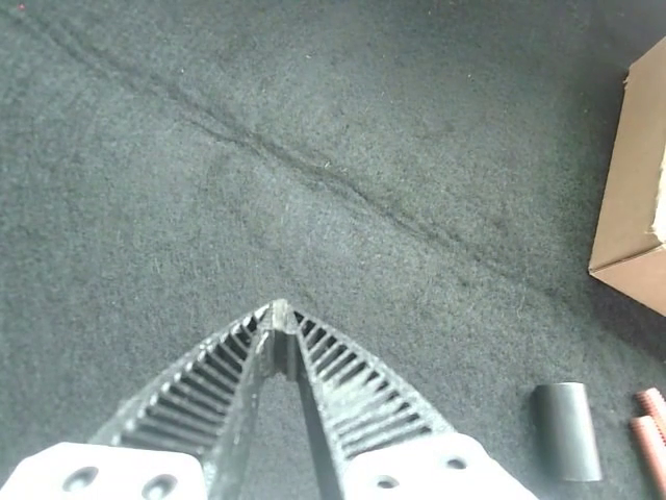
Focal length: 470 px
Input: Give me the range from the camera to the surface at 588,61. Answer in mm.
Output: 247 millimetres
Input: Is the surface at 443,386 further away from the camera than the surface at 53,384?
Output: yes
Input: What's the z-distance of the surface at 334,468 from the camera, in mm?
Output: 76 millimetres
